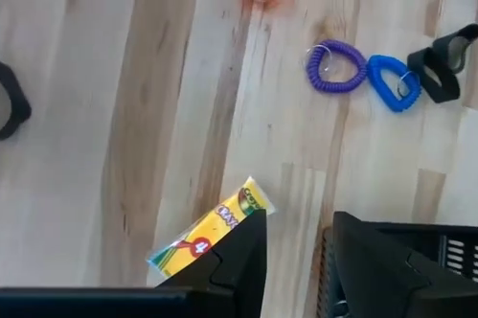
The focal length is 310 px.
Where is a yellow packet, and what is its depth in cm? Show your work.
Pixel: (202, 238)
Edges: (164, 274), (264, 192)
Size in the image = sqrt((264 - 164)^2 + (274 - 192)^2) = 129 px
Physical size ≈ 9.3 cm
Distance = focal length * physical size / size in the image = 310 * 9.3 / 129 = 22.3 cm
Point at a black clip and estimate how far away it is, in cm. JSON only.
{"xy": [447, 62], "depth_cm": 28.3}
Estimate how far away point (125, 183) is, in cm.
23.3
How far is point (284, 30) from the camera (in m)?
0.261
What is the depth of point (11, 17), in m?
0.213
